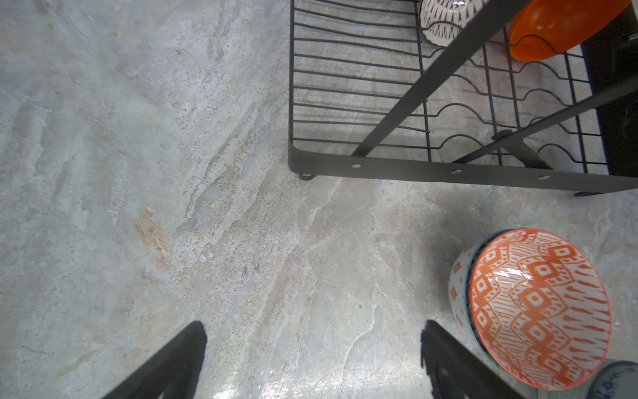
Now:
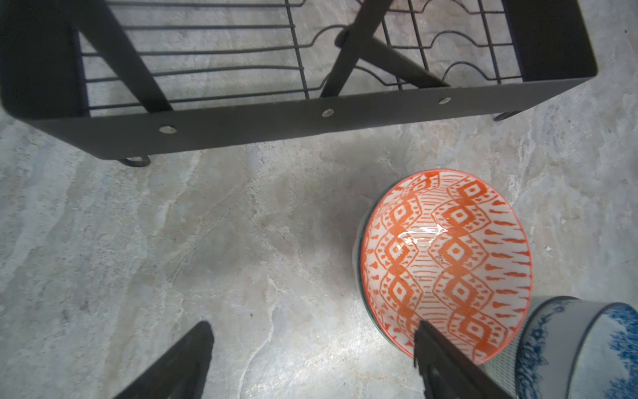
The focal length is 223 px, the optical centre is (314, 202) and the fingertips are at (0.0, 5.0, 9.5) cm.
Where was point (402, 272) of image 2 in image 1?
[484, 304]
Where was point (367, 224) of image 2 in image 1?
[475, 258]
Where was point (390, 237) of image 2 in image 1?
[479, 274]
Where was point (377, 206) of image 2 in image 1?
[484, 246]
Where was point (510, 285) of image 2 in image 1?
[588, 336]
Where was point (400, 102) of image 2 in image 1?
[510, 174]
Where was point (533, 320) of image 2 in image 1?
[604, 374]
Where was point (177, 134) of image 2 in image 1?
[359, 168]
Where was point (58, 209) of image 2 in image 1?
[252, 198]
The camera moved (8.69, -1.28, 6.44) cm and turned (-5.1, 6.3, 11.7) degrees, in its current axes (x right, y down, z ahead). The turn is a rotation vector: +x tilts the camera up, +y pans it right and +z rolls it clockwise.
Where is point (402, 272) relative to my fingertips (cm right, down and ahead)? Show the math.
Match in image 1: (484, 304)
Lens distortion: small
With the camera's turn undone = (484, 304) rotated by (5.1, -6.3, -11.7) degrees = (457, 244)
Disparity in x = 457 − 402 = 55 px
Pixels from centre = 457 − 314 = 143 px
Depth = (focal length × move right − pixels from centre × move ahead) ÷ disparity = (223 × 8.69 − 143 × 6.44) ÷ 55 = (1937.87 − 920.92) ÷ 55 = 1016.95 ÷ 55 = 18.5 cm
Right of the camera ≈ 7.3 cm
Down from the camera ≈ 5.4 cm
Offset = (right, down, depth) − fingertips = (7.3, 5.4, 18.5) − (0.0, 5.0, 9.5) = (7.3, 0.4, 9.0) cm
If I closed now, would that point be between the fingertips? no
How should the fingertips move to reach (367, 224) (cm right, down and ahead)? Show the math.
Match in image 1: (475, 258)
Lens distortion: small
With the camera's turn undone = (475, 258) rotated by (5.1, -6.3, -11.7) degrees = (444, 206)
Disparity in x = 444 − 367 = 77 px
Pixels from centre = 444 − 314 = 130 px
Depth = (focal length × move right − pixels from centre × move ahead) ÷ disparity = (223 × 8.69 − 130 × 6.44) ÷ 77 = (1937.87 − 837.2) ÷ 77 = 1100.67 ÷ 77 = 14.3 cm
Right of the camera = (x − centre x) × depth ÷ focal length = (367 − 314) × 14.3 ÷ 223 = 3.4 cm
Down from the camera = (y − centre y) × depth ÷ focal length = (224 − 202) × 14.3 ÷ 223 = 1.4 cm
Offset = (right, down, depth) − fingertips = (3.4, 1.4, 14.3) − (0.0, 5.0, 9.5) = (3.4, -3.6, 4.8) cm
If I closed now, would that point be between the fingertips? no
